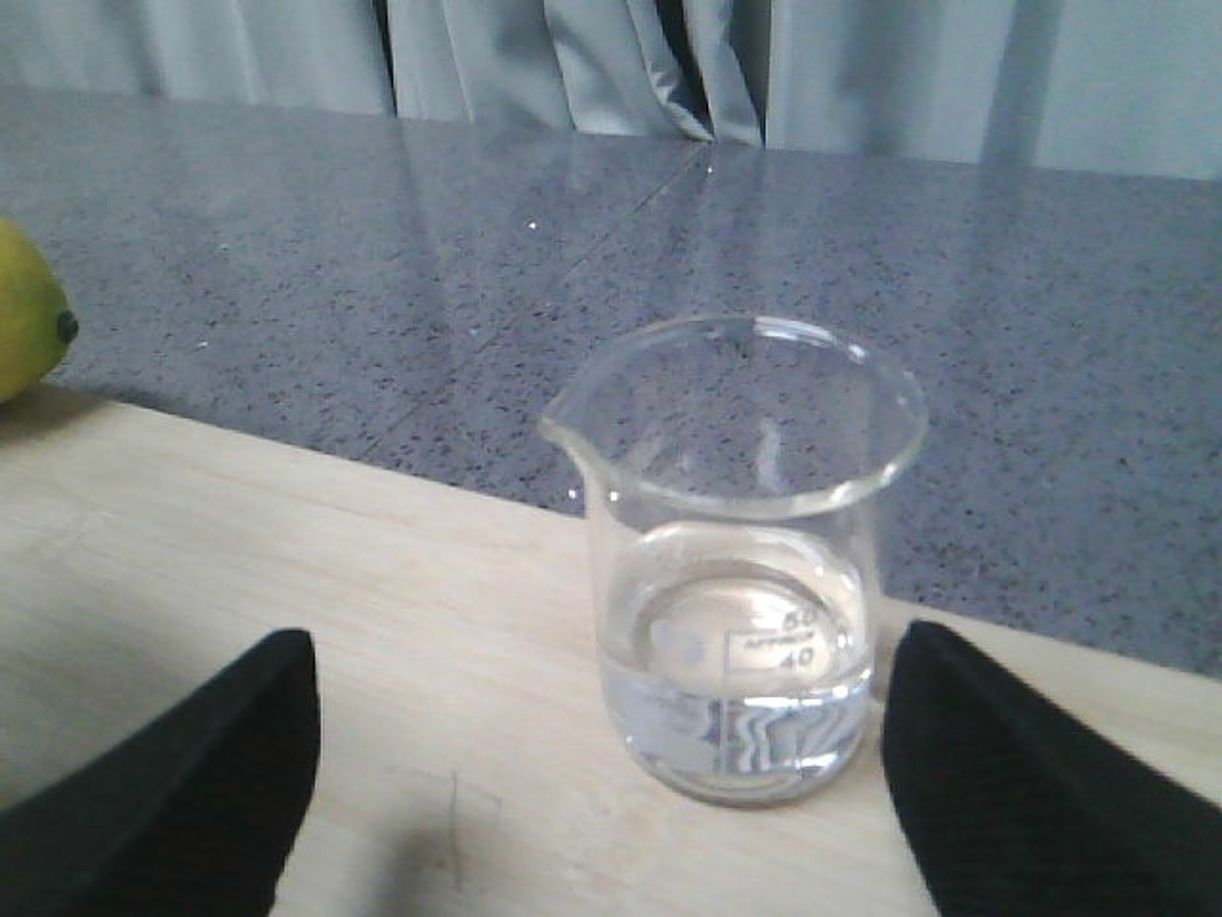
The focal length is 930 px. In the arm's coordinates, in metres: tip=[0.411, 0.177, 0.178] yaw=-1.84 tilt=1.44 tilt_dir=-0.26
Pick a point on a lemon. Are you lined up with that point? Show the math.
Lemon: at (35, 316)
Going straight down, the gripper lands at: (643, 873)
Offset right in the image ≈ -0.142 m
Offset up in the image ≈ 0.136 m
Image right, in the arm's axes = (cos(yaw), sin(yaw)) = (cos(-1.84), sin(-1.84)) = (-0.266, -0.964)
Image up, in the arm's axes = (-sin(yaw), cos(yaw)) = (0.964, -0.266)
Move = offset right · image right + offset up · image up = -0.142 · (-0.266, -0.964) + 0.136 · (0.964, -0.266) = (0.169, 0.101) m
Target = tip + move = (0.411, 0.177) + (0.169, 0.101) = (0.580, 0.278) m
Length of the move = √(0.169² + 0.101²) = 0.197 m
Lined up (within 0.02 m)? 0.197 ≥ 0.02, so no
